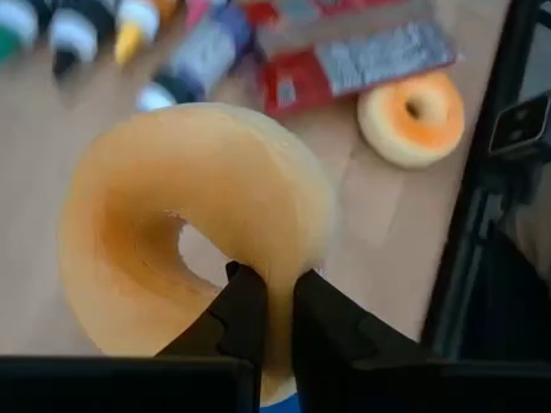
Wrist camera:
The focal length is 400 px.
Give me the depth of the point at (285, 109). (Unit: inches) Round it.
11 inches

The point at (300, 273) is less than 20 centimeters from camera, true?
yes

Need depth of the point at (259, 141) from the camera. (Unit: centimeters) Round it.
10 centimeters

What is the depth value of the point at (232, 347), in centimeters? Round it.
6 centimeters

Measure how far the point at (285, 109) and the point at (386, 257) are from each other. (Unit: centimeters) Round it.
13 centimeters

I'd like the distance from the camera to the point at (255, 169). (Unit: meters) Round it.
0.10 meters

